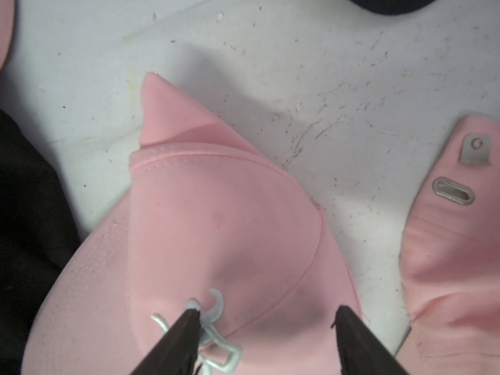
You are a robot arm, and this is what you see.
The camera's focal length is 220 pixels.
In which horizontal direction must the black fabric at (16, 239) be translated to be centred in the frame?
right
To put the pink LA cap at (214, 223) where the black fabric at (16, 239) is, should it go right or left in the photo?
left
Does sliding the pink LA cap at (214, 223) across to the black fabric at (16, 239) bring it closer to the camera or take it farther from the camera?
farther
